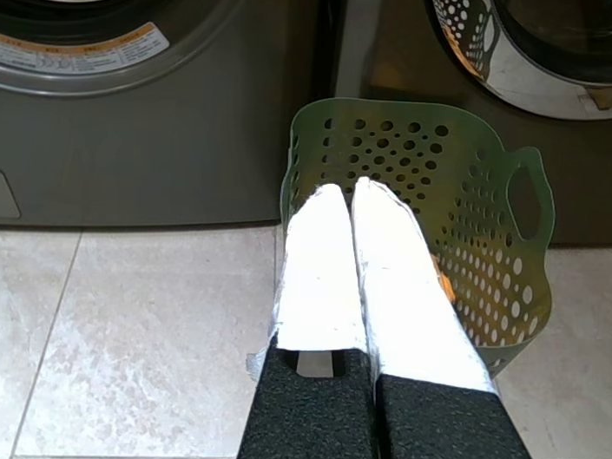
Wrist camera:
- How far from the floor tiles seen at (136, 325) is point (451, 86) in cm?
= 59.3
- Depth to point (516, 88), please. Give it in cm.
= 76.4
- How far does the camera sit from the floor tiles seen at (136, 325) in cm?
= 87.4
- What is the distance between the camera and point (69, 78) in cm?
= 77.1
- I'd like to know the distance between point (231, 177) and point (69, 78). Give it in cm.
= 28.6
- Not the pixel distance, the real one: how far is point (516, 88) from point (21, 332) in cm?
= 80.9
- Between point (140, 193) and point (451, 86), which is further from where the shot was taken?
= point (140, 193)
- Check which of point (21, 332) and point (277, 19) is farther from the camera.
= point (21, 332)
